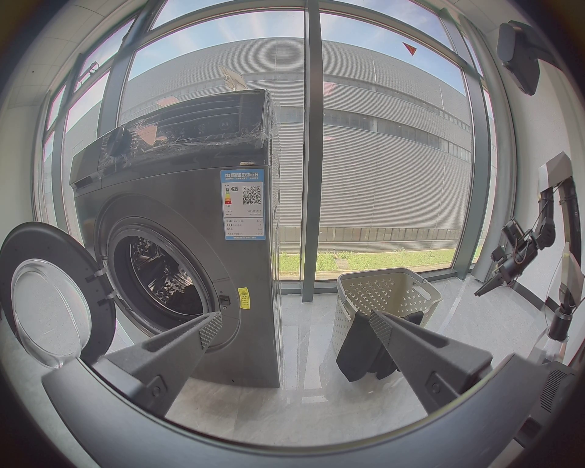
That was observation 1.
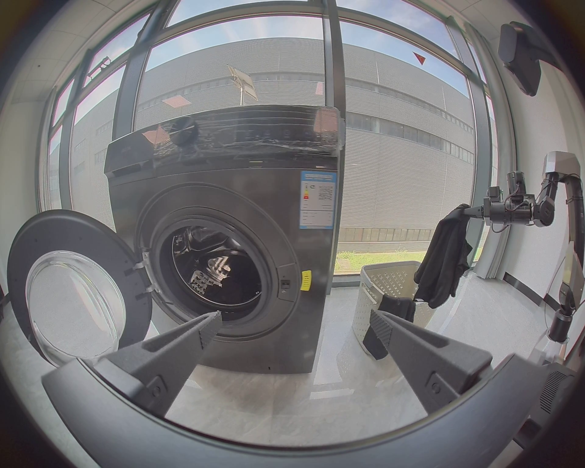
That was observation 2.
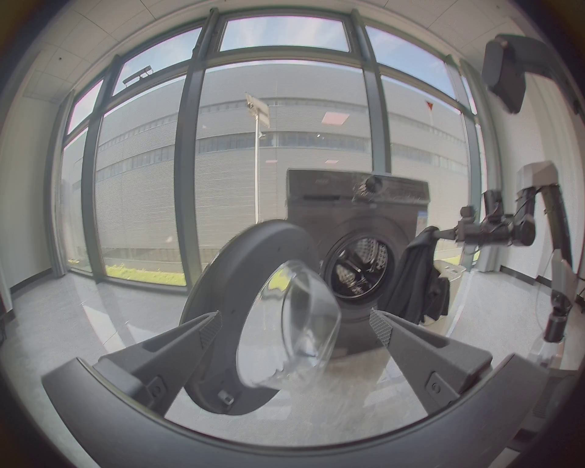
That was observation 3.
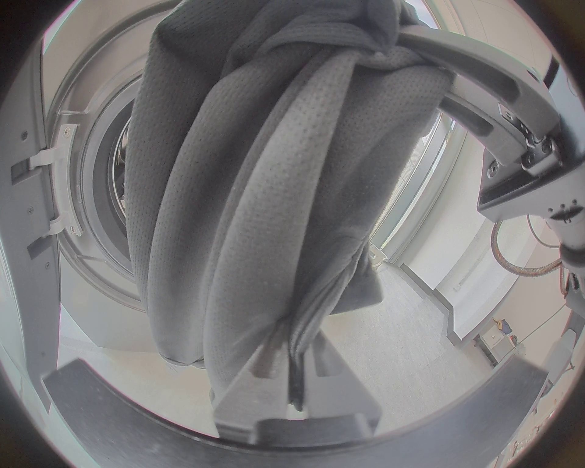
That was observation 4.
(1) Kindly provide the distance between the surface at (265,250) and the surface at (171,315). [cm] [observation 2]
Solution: Roughly 40.5cm in a straight line.
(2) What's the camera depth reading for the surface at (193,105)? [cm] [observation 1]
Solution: I'd say 18.1cm.
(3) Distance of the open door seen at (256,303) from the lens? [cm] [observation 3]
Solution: That's 23.6cm.
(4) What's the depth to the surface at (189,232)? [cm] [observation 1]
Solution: It's 24.8cm away.
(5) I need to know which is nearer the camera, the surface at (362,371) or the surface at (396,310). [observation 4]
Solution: That would be the surface at (362,371).
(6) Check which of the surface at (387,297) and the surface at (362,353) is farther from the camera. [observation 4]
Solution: The surface at (387,297) lies farther out.
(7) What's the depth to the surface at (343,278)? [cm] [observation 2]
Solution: Roughly 110.3cm from the viewpoint.
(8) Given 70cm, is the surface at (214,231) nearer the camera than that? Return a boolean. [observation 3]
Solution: False
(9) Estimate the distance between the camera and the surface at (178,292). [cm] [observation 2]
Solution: Close to 39.9cm.
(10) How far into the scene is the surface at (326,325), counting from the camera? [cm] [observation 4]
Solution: Close to 68.9cm.
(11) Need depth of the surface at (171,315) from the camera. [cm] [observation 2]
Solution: That's 39.7cm.
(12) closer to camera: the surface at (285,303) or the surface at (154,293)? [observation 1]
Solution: The surface at (154,293) is nearer the lens.
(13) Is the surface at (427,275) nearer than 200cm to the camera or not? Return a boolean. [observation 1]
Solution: True
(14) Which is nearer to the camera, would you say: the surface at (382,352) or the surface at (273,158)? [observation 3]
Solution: The surface at (382,352) is nearer.
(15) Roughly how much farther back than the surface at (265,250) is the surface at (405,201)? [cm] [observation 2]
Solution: It's 62.8cm deeper.
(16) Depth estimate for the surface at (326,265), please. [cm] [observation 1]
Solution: Looks like 104.7cm.
